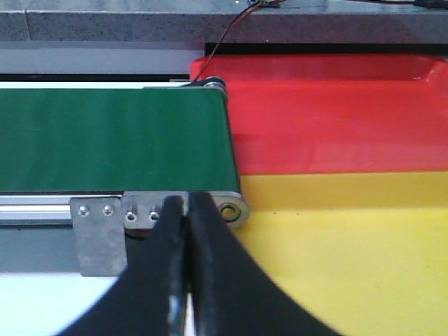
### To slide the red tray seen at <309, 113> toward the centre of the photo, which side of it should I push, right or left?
Right.

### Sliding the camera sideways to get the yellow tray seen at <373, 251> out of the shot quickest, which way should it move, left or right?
Left.

